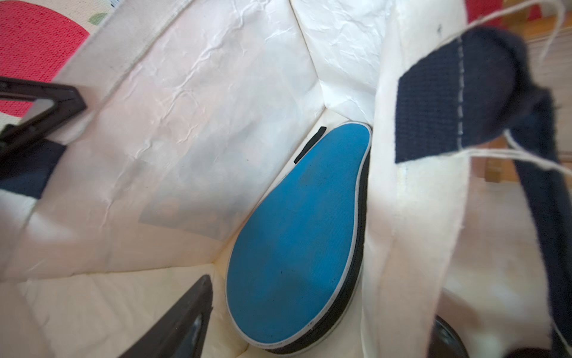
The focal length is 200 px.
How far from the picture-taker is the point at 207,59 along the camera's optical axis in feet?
0.60

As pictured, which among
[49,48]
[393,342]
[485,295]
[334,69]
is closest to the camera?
[393,342]

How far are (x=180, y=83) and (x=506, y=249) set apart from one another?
1.073ft

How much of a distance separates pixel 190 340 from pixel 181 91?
0.17 m

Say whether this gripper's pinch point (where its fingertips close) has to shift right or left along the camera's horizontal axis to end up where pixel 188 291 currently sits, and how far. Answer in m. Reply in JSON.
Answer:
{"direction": "left", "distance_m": 0.040}

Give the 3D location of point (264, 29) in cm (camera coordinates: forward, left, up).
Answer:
(20.2, 2.3, 13.6)

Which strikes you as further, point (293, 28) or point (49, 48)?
point (49, 48)

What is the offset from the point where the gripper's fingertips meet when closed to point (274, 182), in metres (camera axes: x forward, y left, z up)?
(0.208, 0.018, 0.039)

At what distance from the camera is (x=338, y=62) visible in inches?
8.80

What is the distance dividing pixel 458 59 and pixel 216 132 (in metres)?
0.21

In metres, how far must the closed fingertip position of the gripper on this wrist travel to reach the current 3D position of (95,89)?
0.18

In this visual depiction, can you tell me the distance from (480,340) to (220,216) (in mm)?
289

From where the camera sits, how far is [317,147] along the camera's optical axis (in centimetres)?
27.3

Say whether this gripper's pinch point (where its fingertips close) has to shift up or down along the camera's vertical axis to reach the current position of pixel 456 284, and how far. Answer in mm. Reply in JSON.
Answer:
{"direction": "down", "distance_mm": 48}

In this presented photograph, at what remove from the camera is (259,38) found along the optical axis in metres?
0.20

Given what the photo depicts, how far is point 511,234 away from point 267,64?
11.28 inches

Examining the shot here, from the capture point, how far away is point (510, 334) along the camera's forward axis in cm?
16.1

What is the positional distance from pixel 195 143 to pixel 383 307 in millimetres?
208

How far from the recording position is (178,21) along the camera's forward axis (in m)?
0.16

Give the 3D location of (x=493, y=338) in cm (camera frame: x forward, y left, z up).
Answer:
(16.5, -17.1, -12.7)

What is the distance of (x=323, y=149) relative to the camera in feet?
0.86

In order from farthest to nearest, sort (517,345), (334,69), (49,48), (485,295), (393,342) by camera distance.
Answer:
(49,48) → (334,69) → (485,295) → (517,345) → (393,342)

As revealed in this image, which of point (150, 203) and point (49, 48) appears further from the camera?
point (49, 48)

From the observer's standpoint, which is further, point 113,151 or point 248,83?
point 248,83

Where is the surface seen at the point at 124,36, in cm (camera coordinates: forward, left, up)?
(13.5, 11.0, 8.7)

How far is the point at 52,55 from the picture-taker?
356 mm

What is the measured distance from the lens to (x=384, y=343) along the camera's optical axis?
8.0 cm
